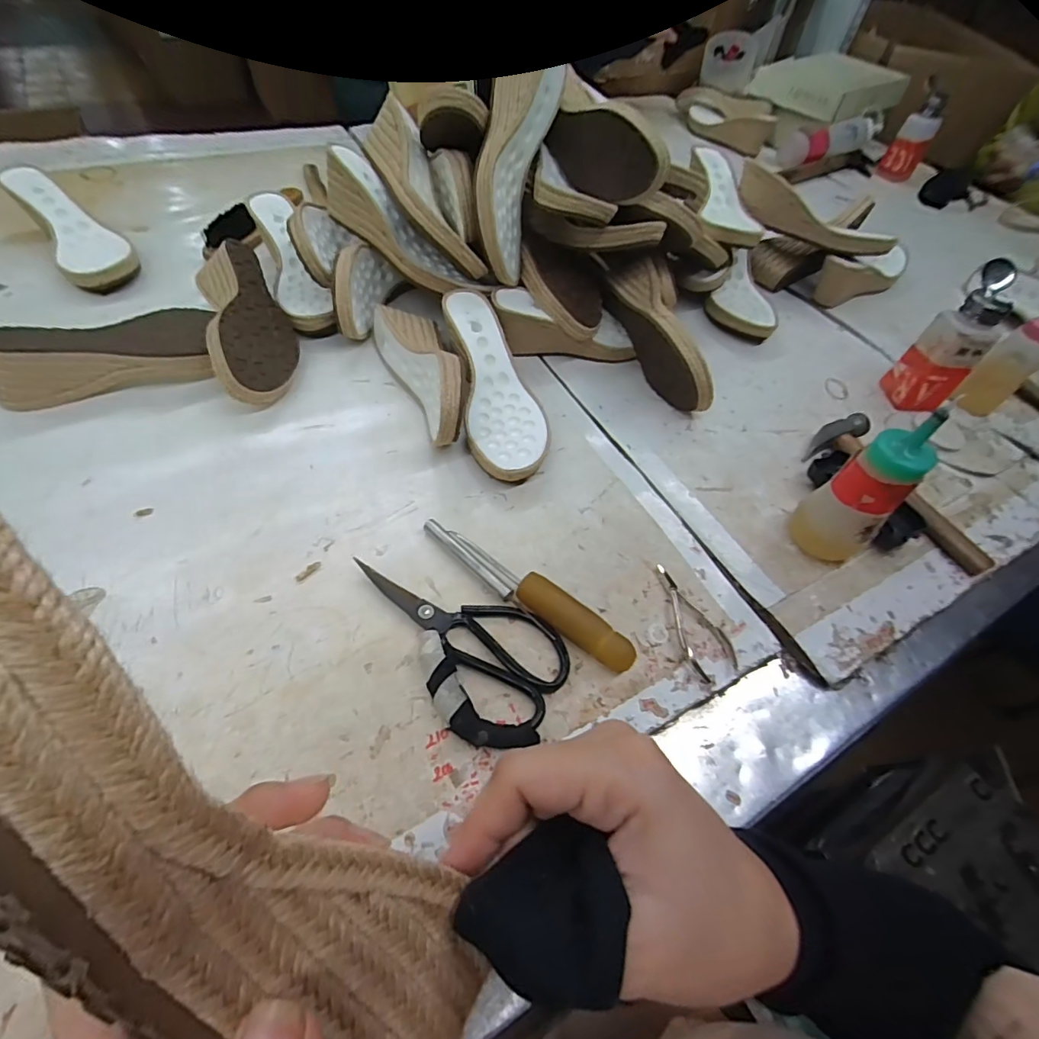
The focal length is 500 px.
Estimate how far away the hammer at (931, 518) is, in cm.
51.0
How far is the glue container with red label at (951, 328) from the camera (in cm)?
56.0
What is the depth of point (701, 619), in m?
0.417
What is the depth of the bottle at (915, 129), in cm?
100.2
